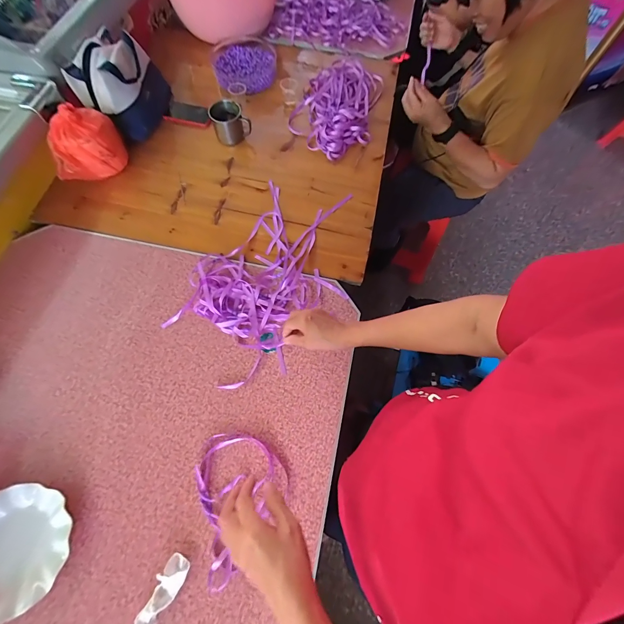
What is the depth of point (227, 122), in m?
0.822
